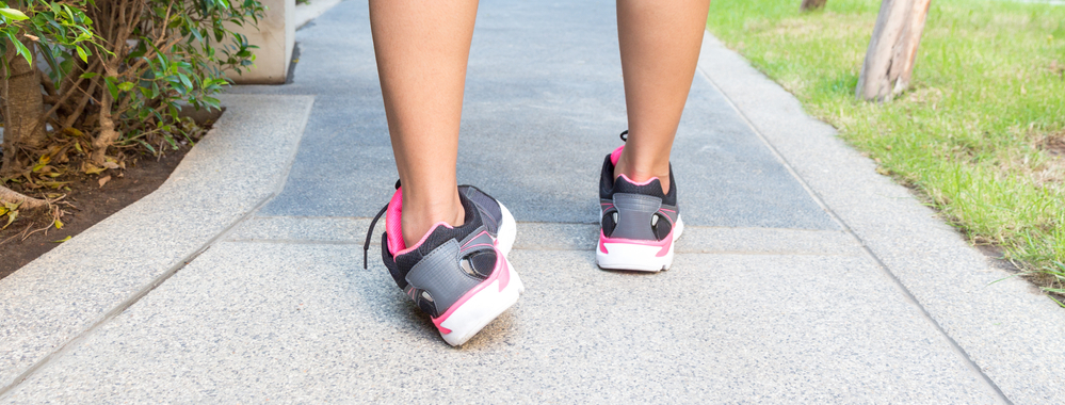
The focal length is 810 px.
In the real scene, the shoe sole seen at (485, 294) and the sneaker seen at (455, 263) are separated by 1.3 inches, point to point.
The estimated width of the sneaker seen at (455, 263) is 3.9 inches.
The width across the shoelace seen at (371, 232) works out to 0.2 inches.
